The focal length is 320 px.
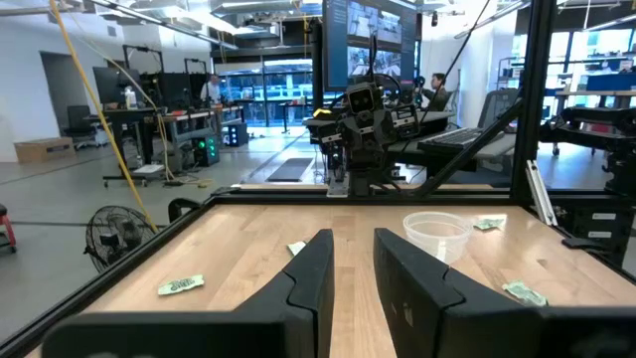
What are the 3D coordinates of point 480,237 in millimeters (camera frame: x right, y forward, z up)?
(289, 579, -99)

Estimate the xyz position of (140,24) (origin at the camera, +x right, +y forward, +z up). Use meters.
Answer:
(-2.902, 5.136, 2.547)

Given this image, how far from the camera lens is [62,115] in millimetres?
5589

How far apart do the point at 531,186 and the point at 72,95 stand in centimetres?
715.6

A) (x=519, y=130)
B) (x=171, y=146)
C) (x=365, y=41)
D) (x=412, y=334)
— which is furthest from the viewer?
(x=171, y=146)

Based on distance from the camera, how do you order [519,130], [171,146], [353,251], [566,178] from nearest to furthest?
1. [353,251]
2. [519,130]
3. [566,178]
4. [171,146]

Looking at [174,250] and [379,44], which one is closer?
[174,250]

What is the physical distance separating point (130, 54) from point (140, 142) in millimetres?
1496

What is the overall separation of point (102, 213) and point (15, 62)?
17.465 ft

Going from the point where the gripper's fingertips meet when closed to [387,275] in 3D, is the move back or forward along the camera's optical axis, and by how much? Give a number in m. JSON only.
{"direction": "back", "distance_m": 0.020}

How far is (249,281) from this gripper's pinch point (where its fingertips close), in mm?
391

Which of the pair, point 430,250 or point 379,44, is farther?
point 379,44

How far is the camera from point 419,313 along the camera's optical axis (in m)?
0.068

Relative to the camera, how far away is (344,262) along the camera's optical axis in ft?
1.677

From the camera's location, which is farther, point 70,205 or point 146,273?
point 70,205

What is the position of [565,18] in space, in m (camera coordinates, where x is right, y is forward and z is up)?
(3.551, 4.609, 2.373)

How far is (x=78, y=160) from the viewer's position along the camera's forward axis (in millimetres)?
5521

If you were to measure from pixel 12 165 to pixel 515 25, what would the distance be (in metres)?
8.101

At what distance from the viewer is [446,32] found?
5.017 m

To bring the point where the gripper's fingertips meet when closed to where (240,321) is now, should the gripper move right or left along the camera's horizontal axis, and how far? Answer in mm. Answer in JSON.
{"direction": "left", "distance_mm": 19}

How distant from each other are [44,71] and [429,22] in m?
6.365

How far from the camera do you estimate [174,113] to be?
445.1 cm

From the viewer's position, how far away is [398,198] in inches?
29.72

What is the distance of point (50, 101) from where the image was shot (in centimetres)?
535.9

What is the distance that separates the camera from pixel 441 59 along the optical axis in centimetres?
510.6

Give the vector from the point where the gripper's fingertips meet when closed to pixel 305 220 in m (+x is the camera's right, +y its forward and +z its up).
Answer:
(-0.042, 0.576, -0.061)

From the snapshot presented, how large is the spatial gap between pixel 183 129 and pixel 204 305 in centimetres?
489.8
